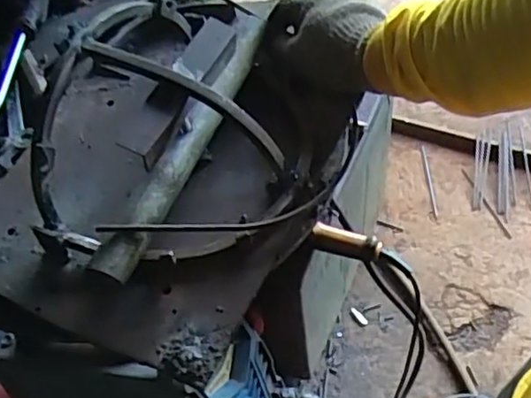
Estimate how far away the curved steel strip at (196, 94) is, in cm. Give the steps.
Edge pixels: (87, 40), (284, 166)
True size ≈ 18.1 cm
Apparent size = √((284 - 87)² + (166 - 40)²) = 234 px
Focal length ≈ 630 px
Depth = focal length · true size / apparent size = 630 · 18.1 / 234 = 48.7 cm
